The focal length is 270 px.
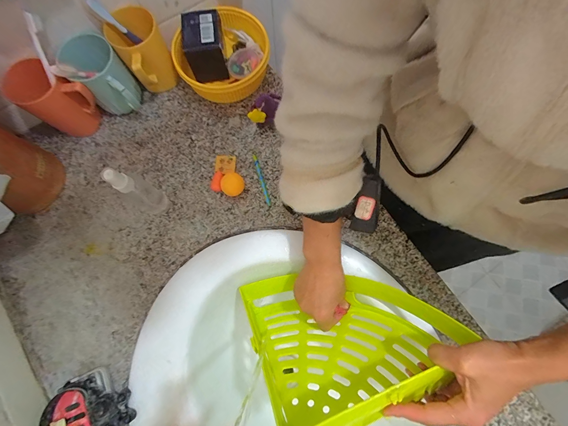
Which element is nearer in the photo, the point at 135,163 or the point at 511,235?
the point at 511,235

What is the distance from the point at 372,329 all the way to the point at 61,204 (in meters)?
0.550

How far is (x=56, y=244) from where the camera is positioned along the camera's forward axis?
449 millimetres

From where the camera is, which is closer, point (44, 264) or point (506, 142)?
point (506, 142)

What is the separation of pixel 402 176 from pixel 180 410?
0.480m

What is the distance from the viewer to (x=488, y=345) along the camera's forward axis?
0.271 metres

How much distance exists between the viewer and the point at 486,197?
1.079ft

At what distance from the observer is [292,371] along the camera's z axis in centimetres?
37.8

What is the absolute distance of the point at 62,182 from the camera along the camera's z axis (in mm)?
464

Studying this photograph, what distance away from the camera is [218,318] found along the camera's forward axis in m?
0.462

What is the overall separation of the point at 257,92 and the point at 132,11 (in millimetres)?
225

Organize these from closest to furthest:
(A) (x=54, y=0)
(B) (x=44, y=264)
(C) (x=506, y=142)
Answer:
(C) (x=506, y=142), (A) (x=54, y=0), (B) (x=44, y=264)

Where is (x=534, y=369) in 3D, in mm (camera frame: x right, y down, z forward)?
(236, 148, 256)

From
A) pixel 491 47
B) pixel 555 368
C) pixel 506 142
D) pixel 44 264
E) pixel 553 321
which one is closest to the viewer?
pixel 491 47

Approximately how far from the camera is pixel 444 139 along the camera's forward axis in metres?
0.322

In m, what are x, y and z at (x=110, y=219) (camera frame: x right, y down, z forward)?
(-0.296, 0.011, 0.463)

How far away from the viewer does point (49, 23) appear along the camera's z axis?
1.267 feet

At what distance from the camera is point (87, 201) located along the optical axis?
18.43 inches

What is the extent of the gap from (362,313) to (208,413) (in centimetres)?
27.7

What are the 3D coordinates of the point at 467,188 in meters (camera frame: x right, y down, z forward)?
(0.224, -0.029, 0.330)

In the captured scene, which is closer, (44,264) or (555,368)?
(555,368)

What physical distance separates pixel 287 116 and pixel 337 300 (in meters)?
0.251

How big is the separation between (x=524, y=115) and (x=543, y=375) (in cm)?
24.2
